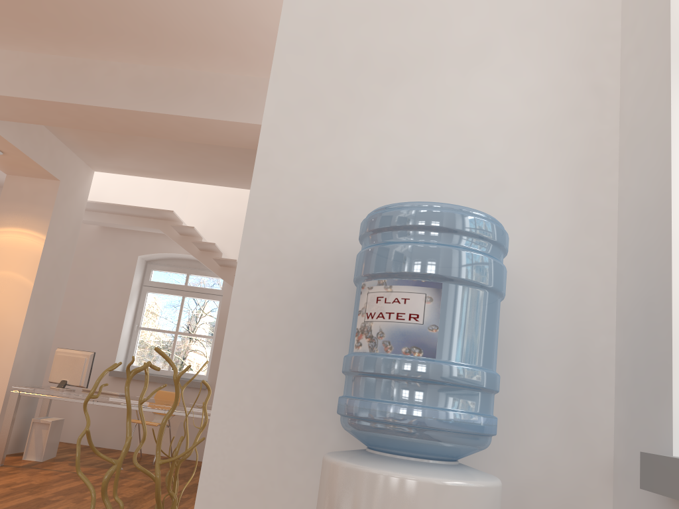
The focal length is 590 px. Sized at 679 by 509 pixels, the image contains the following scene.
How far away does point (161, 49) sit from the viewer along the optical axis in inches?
175

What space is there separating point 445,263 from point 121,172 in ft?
22.3

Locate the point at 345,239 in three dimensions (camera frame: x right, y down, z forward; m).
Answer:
(0.02, -0.04, 1.77)

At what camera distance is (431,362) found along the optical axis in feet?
4.09

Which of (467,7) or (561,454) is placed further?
(467,7)

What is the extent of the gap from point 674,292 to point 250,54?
3.63 metres

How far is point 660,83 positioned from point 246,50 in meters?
3.28

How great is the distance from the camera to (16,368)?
20.4 feet

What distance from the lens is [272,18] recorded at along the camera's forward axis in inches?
153

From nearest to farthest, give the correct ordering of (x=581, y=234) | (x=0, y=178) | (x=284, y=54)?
(x=581, y=234), (x=284, y=54), (x=0, y=178)

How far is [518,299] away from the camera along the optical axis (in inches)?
67.8

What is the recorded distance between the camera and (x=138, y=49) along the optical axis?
14.7 ft

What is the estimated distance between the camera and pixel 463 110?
1870 millimetres

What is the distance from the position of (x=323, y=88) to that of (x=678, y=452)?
140 cm

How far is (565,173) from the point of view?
181cm

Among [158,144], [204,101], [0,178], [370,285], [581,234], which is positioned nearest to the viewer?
[370,285]

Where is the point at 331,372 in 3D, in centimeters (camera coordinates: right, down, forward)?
(-2, 34, 168)

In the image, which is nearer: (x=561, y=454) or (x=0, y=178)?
(x=561, y=454)

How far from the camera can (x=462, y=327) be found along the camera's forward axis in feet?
4.22

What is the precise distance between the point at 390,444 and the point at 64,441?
308 inches

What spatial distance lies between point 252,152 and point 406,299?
5102 millimetres

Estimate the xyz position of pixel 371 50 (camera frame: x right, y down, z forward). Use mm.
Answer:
(105, -670, 1927)

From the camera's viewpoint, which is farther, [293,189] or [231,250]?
[231,250]
